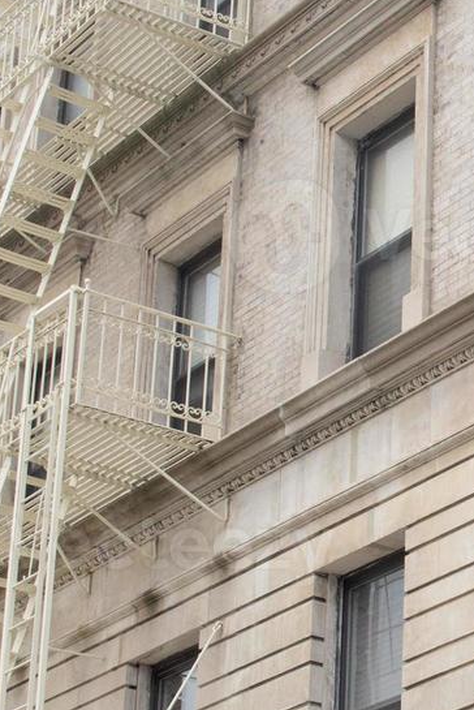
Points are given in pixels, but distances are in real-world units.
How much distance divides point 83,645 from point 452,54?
22.2 ft

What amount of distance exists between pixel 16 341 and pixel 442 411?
18.9 ft

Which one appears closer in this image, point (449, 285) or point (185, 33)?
point (449, 285)

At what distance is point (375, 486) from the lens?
722 inches

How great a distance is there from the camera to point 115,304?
22928 millimetres

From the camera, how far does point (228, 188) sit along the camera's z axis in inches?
866

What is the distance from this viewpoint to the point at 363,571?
61.5ft

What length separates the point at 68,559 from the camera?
2244 centimetres

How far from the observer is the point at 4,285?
80.2 feet

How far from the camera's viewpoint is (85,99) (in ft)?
75.9

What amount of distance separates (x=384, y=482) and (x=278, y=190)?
3.98m

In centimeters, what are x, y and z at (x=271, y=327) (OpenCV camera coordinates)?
(31, -24, 2068)

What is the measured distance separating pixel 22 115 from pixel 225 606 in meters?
6.21

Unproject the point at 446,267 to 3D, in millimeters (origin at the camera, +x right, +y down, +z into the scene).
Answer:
(1653, -691, 18449)

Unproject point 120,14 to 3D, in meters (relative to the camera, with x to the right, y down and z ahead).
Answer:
(-1.10, -3.20, 21.81)

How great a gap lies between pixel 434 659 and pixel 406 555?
3.24 feet

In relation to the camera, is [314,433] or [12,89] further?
[12,89]

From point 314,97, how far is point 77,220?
14.1 feet

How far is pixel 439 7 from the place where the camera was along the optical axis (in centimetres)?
1945

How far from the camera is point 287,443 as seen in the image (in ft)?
64.4
